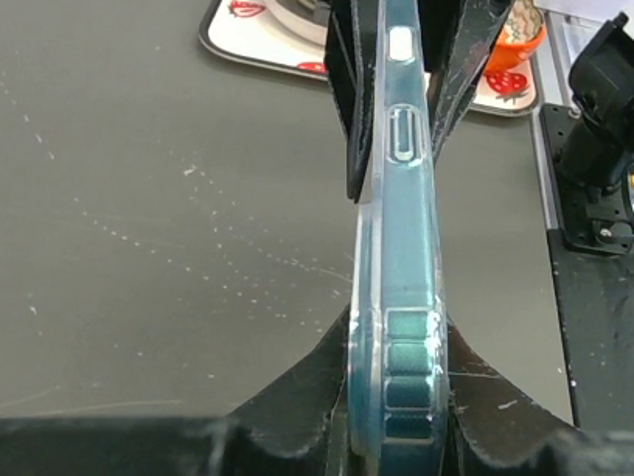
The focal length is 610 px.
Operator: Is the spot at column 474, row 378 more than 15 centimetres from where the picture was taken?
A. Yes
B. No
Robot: B. No
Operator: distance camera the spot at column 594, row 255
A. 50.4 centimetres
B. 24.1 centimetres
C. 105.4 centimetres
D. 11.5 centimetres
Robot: A. 50.4 centimetres
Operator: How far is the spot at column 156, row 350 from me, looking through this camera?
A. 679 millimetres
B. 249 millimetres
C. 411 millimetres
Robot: C. 411 millimetres
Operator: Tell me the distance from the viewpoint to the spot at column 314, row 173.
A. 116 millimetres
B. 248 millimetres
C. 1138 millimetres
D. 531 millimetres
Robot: D. 531 millimetres
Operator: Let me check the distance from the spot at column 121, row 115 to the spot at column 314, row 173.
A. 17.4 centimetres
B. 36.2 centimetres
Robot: A. 17.4 centimetres
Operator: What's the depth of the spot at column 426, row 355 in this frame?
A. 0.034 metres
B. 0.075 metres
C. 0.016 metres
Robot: B. 0.075 metres
